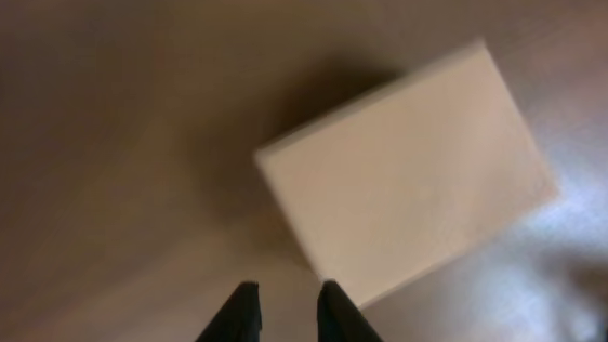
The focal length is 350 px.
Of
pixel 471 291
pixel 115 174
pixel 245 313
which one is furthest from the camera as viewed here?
pixel 471 291

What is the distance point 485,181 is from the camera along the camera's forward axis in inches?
10.63

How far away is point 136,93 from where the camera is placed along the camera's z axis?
356 mm

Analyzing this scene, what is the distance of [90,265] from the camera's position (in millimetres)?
345

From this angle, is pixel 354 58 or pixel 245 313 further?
pixel 354 58

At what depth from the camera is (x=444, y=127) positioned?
0.270 meters

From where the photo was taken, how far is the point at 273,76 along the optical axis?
0.368m

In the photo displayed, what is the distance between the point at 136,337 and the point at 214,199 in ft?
0.521

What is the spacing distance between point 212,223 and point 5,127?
0.762ft

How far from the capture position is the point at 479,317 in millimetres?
373

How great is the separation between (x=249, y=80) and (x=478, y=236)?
257 millimetres

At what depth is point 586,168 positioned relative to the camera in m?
0.390

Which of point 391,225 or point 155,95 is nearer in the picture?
point 391,225

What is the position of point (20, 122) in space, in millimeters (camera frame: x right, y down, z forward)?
(-290, -49, 346)

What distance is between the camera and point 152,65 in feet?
1.177

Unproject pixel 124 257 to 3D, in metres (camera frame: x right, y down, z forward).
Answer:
(-0.182, 0.087, 0.348)

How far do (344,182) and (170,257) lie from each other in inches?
8.03

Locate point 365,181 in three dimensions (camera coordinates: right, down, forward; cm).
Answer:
(4.5, 0.8, 26.4)

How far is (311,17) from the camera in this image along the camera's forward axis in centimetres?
37.4

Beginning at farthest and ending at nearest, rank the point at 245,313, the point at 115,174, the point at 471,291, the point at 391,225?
the point at 471,291
the point at 115,174
the point at 391,225
the point at 245,313

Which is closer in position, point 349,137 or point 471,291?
point 349,137

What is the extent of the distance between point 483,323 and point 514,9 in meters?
0.342

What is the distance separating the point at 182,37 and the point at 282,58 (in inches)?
4.22
